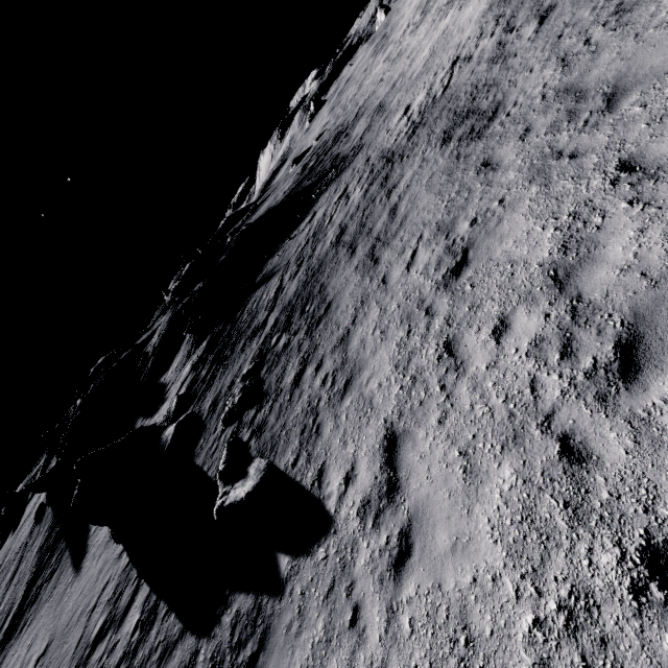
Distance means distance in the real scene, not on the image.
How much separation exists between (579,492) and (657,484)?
70 centimetres

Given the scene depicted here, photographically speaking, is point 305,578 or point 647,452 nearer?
point 647,452

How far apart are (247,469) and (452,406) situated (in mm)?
6874

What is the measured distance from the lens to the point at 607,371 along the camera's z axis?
13.8 feet

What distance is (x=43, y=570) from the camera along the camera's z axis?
77.3 ft

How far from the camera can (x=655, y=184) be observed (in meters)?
4.97

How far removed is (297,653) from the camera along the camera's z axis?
566cm

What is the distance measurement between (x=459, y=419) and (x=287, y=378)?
23.5ft

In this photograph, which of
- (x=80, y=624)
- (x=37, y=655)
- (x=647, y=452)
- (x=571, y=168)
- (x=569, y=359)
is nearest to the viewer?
(x=647, y=452)

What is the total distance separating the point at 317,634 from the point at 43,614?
23076 millimetres

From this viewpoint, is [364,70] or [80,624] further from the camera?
[364,70]

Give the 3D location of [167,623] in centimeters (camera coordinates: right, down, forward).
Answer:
(-454, 791, 912)

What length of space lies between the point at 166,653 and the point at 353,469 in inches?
282

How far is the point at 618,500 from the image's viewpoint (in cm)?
351

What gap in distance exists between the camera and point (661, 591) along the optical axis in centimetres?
297

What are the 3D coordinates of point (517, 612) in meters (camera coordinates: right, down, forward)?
(2.03, 3.08, 3.69)

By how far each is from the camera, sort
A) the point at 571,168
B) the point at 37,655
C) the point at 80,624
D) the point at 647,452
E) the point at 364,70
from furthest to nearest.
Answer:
the point at 364,70 > the point at 37,655 > the point at 80,624 > the point at 571,168 > the point at 647,452

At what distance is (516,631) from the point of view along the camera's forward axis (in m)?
3.61

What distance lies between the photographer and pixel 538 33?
10.6 m

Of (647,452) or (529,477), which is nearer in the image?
(647,452)

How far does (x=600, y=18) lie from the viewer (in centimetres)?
831

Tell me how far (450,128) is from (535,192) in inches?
278

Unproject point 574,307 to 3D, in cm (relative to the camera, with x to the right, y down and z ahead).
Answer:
(359, -40, 498)
